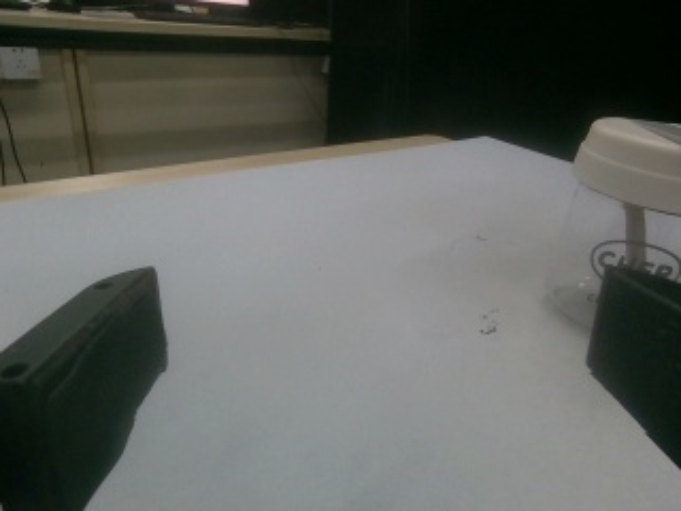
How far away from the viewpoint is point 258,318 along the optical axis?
0.262 metres

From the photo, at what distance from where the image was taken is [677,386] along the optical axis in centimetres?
7.1

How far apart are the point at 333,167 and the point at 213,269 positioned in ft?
0.798

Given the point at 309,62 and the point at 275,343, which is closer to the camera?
the point at 275,343

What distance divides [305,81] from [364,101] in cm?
33.0

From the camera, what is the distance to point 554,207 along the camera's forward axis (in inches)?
18.63

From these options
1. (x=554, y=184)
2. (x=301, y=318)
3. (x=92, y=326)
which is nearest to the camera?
(x=92, y=326)

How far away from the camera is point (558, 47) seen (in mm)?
852

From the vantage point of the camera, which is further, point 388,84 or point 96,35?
point 388,84

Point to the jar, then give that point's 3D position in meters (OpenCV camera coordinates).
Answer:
[660,218], at (0.165, -0.019, 0.241)

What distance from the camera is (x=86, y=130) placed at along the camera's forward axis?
1359mm

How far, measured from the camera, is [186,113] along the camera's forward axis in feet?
5.076

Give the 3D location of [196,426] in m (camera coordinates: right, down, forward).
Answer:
(-0.060, 0.072, 0.192)

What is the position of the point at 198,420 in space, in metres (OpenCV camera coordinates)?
(-0.060, 0.070, 0.195)

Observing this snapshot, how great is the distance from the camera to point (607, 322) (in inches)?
3.37

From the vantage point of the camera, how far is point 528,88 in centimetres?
91.6

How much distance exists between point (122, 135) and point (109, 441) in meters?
1.581
